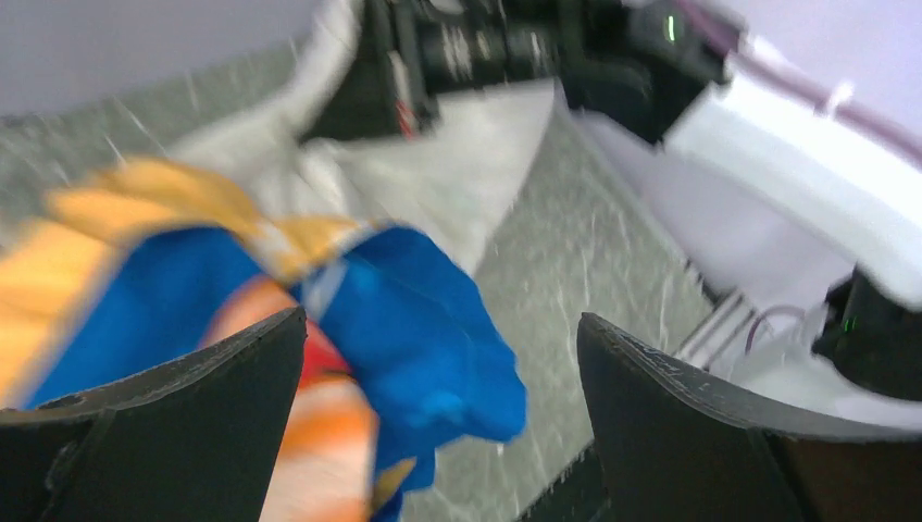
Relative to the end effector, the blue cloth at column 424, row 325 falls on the left.
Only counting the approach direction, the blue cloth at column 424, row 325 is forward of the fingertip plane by 7 centimeters.
